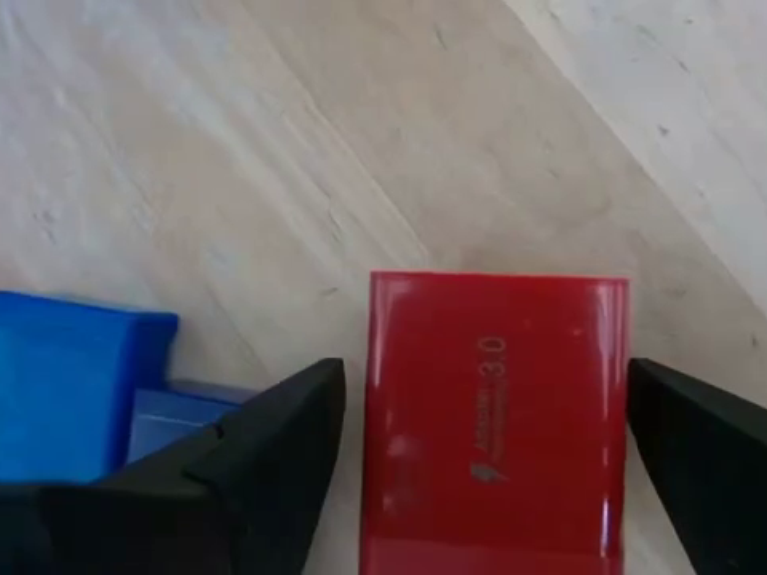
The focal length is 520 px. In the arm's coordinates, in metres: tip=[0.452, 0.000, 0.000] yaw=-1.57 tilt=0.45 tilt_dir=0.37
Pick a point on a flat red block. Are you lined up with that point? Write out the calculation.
Flat red block: pixel (497, 406)
Spot straight below the gripper: (485, 378)
Offset right in the image ≈ 0.004 m
Offset up in the image ≈ -0.002 m
Image right, in the arm's axes = (cos(yaw), sin(yaw)) = (cos(-1.57), sin(-1.57)) = (0.001, -1.000)
Image up, in the arm's axes = (-sin(yaw), cos(yaw)) = (1.000, 0.001)
Move = offset right × image right + offset up × image up = 0.004 × (0.001, -1.000) + (-0.002) × (1.000, 0.001) = (-0.002, -0.004) m
Target = tip + move = (0.452, 0.000) + (-0.002, -0.004) = (0.450, -0.004) m
Length of the move = √((-0.002)² + (-0.004)²) = 0.004 m
Lined up (within 0.02 m)? 0.004 < 0.02, so yes
